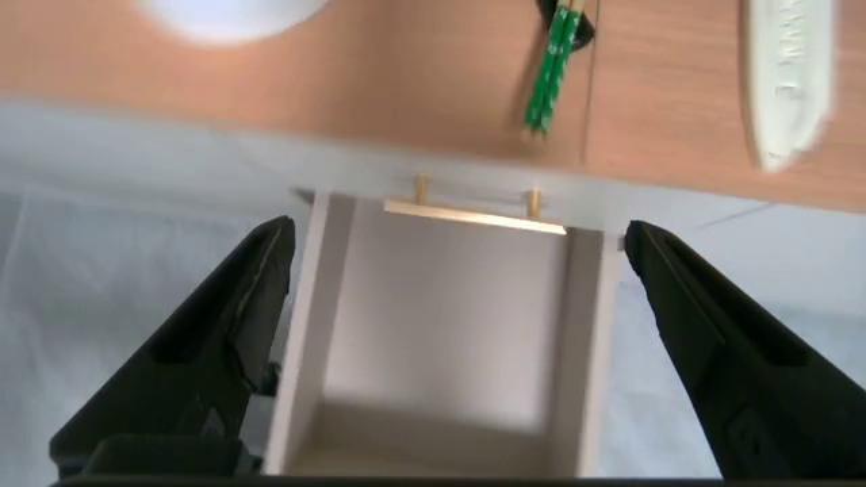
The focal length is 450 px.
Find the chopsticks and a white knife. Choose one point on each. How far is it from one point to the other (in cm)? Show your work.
Chopsticks: pixel (554, 75), depth ≈ 23.5 cm
White knife: pixel (788, 68), depth ≈ 23.1 cm
Offset across the image ≈ 12.2 cm
Depth offset = 23.5 − 23.1 = 0.4 cm
Straight-line distance = √(offset across the image² + depth offset²) = √(12.2² + 0.4²) = 12.2 cm
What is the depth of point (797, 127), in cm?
23.1
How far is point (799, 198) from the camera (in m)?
0.237
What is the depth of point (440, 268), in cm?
63.8
